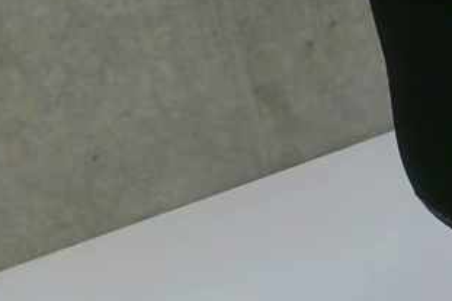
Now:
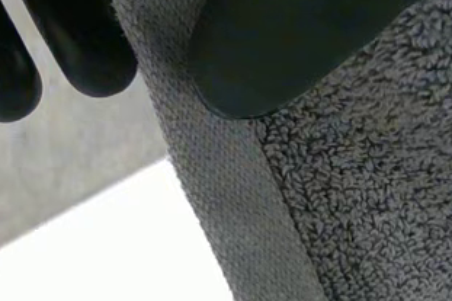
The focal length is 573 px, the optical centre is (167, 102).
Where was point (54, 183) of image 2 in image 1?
[115, 202]
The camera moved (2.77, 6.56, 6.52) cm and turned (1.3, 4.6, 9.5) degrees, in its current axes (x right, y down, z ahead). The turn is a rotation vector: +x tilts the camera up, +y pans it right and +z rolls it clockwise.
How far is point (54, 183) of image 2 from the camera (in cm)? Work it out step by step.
In image 1: (115, 202)
Lens distortion: small
Corrected for the turn = (115, 202) rotated by (-1.3, -4.6, -9.5) degrees = (87, 228)
Shift in y = 228 - 183 = 45 px
Pixels from centre = 228 - 102 = 126 px
Depth = (focal length · move down - pixels from centre · move ahead) / shift = (573 · 6.56 - 126 · 6.52) / 45 = (3758.88 - 821.52) / 45 = 2937.36 / 45 = 65.3 cm
